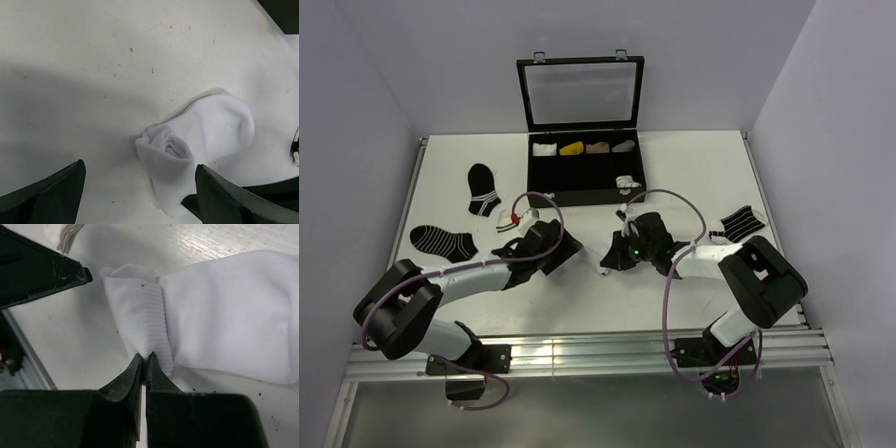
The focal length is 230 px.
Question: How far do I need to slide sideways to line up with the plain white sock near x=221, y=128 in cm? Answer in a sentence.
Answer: The side-to-side move that centers the gripper on the plain white sock near x=221, y=128 is 9.0 cm to the right.

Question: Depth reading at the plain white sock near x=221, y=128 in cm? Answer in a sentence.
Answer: The plain white sock near x=221, y=128 appears at a camera distance of 27.1 cm.

